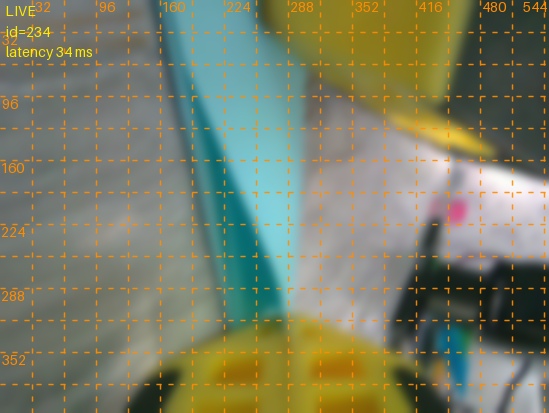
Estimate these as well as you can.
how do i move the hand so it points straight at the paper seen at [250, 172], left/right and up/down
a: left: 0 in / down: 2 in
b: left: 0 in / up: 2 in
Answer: b: left: 0 in / up: 2 in
